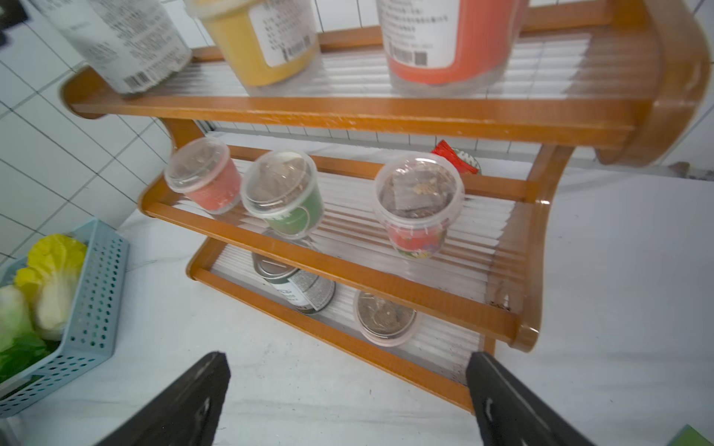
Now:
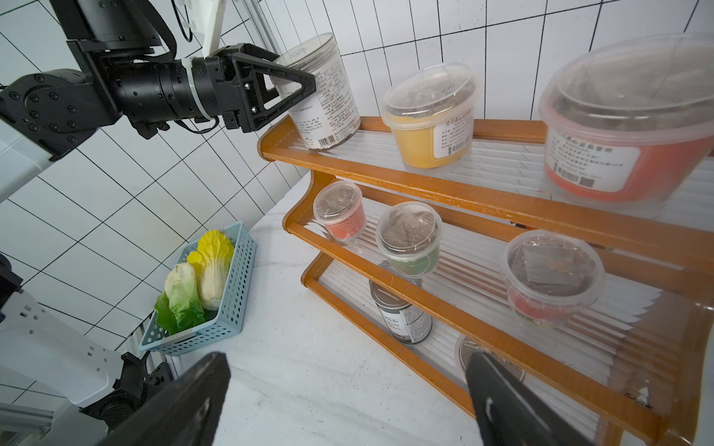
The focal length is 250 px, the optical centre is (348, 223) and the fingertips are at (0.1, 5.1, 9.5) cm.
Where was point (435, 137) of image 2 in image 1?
[256, 29]
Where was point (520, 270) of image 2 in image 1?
[390, 200]
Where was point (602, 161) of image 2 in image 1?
[427, 17]
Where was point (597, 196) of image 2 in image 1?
[435, 78]
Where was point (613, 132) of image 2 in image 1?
out of view
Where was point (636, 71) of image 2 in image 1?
out of view
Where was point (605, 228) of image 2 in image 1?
[444, 113]
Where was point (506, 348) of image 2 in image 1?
[389, 289]
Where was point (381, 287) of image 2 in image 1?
[264, 257]
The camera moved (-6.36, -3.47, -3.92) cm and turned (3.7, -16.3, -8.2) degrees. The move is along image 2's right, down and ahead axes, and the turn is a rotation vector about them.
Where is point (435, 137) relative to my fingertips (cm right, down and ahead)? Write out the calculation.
Match in image 1: (256, 29)
Lens distortion: small
With the camera's turn undone = (256, 29) rotated by (-3.7, 16.3, 8.2) degrees = (357, 56)
Disparity in y = 56 - 137 = -81 px
Pixels from centre = 56 - 223 = -167 px
Depth = (focal length * move down - pixels from centre * move ahead) / disparity = (250 * (-3.47) - (-167) * (-3.92)) / (-81) = (-867.5 - 654.64) / (-81) = -1522.14 / (-81) = 18.8 cm
Right of the camera: about 6.6 cm
Down from the camera: about -6.0 cm
Offset = (right, down, depth) - fingertips = (6.6, -6.0, 18.8) - (0.1, 5.1, 9.5) = (6.5, -11.1, 9.3) cm
Between the fingers? no
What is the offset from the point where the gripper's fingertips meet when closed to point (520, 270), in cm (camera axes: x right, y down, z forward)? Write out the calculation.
Match in image 1: (390, 200)
Lens distortion: small
With the camera's turn undone = (390, 200) rotated by (-3.7, 16.3, 8.2) degrees = (471, 227)
Disparity in x = 471 - 520 = -49 px
Pixels from centre = 471 - 348 = 123 px
Depth = (focal length * move right - pixels from centre * move ahead) / disparity = (250 * (-6.36) - 123 * (-3.92)) / (-49) = (-1590 - (-482.16)) / (-49) = -1107.84 / (-49) = 22.6 cm
Right of the camera: about 15.6 cm
Down from the camera: about 4.0 cm
Offset = (right, down, depth) - fingertips = (15.6, 4.0, 22.6) - (0.1, 5.1, 9.5) = (15.5, -1.1, 13.1) cm
Between the fingers? no
